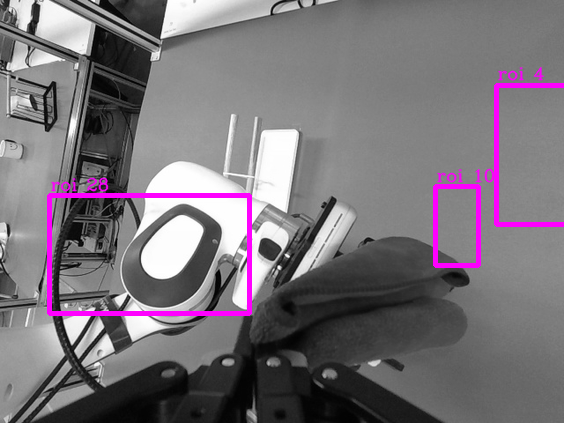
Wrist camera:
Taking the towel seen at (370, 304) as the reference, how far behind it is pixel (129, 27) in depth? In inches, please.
35.2 in.
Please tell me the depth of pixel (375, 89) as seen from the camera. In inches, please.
26.0 in.
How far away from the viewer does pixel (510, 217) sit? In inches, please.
20.0 in.
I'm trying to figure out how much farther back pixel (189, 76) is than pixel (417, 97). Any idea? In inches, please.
16.9 in.
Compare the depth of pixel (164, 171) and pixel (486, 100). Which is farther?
Pixel (486, 100).
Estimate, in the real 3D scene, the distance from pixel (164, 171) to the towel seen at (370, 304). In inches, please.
11.6 in.
